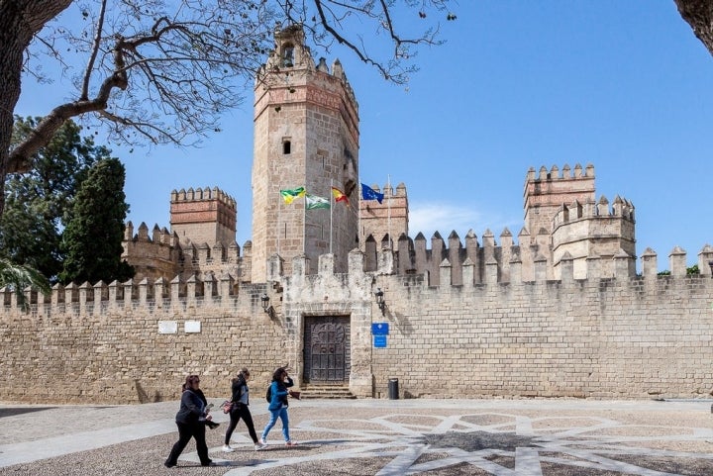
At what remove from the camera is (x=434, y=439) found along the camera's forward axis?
32.5ft

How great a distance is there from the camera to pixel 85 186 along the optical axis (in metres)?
25.9

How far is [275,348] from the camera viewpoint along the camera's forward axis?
18797mm

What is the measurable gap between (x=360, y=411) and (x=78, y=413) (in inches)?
282

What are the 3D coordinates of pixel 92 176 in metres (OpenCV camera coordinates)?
(-10.62, -2.47, 26.41)

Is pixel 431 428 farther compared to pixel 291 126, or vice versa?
pixel 291 126

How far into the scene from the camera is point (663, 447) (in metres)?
8.84

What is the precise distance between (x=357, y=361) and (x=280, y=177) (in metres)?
7.05

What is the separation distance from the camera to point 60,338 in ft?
68.9

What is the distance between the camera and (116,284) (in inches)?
816

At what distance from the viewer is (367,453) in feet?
28.6

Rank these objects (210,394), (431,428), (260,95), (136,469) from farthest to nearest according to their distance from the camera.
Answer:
1. (260,95)
2. (210,394)
3. (431,428)
4. (136,469)

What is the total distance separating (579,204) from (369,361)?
400 inches

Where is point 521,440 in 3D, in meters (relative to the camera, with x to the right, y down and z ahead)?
(2.44, 3.00, 9.70)

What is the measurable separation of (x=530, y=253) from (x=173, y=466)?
1884 cm

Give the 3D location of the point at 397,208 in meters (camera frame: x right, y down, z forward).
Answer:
(2.30, -1.67, 36.81)

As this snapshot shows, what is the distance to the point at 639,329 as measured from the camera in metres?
16.2

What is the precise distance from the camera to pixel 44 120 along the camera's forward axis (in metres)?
6.57

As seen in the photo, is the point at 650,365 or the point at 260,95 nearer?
the point at 650,365

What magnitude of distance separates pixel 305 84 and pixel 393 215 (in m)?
15.5

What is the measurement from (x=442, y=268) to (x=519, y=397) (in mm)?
3891

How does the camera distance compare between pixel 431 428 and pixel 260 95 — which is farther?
pixel 260 95

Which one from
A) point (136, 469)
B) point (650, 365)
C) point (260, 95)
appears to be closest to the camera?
point (136, 469)
